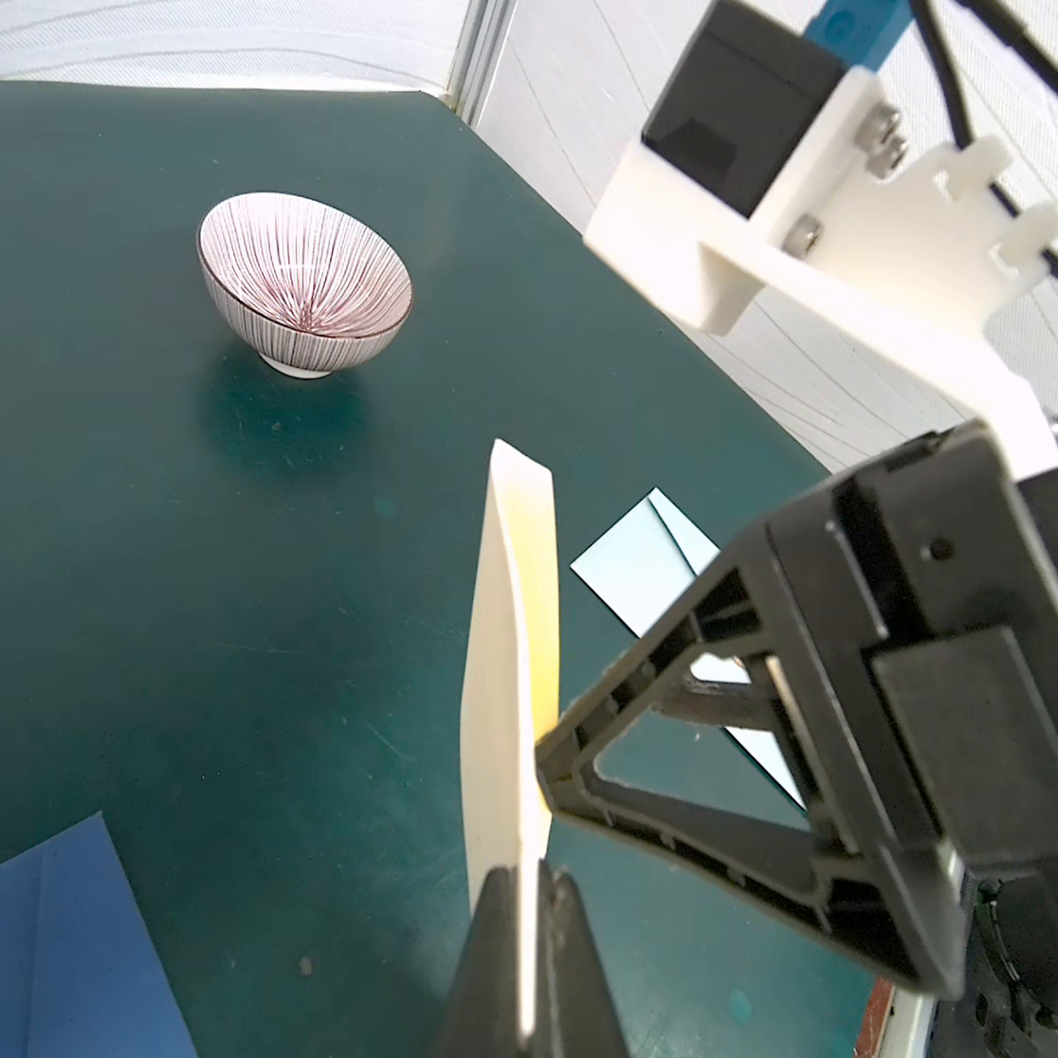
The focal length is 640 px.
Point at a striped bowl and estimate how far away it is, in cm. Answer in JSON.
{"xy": [307, 282], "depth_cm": 38.9}
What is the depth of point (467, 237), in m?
0.538
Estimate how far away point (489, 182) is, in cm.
60.9
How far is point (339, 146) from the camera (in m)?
0.537
